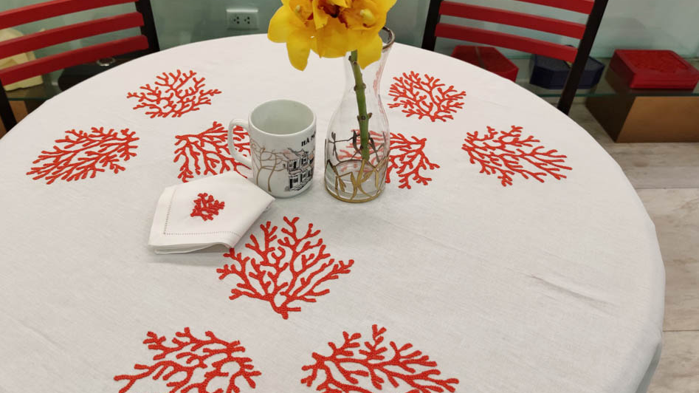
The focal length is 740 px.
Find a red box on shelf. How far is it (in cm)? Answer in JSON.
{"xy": [486, 60], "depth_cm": 162.5}
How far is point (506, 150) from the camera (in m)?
0.90
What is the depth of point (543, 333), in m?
0.71
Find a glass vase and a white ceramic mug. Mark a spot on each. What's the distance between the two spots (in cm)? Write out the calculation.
Glass vase: pixel (359, 131), depth ~ 79.5 cm
White ceramic mug: pixel (279, 146), depth ~ 77.6 cm
Offset in the image plane ~ 8.7 cm
Depth offset = 79.5 - 77.6 = 1.9 cm
Total distance = sqrt(offset in the image plane**2 + depth offset**2) = sqrt(8.7**2 + 1.9**2) = 8.9 cm
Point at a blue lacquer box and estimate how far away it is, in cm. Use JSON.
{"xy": [560, 71], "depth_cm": 162.8}
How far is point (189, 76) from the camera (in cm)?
101.0
